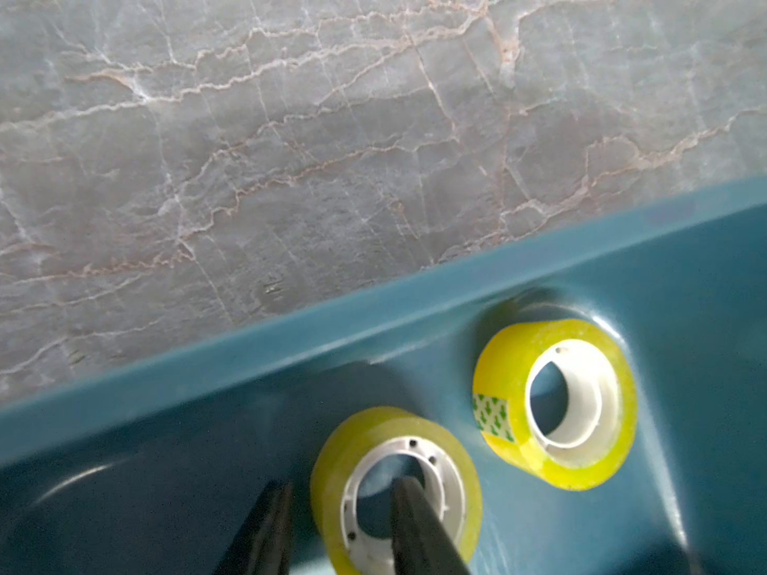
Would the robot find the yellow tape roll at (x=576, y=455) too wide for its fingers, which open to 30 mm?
yes
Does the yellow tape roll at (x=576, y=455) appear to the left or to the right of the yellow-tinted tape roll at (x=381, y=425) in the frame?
right
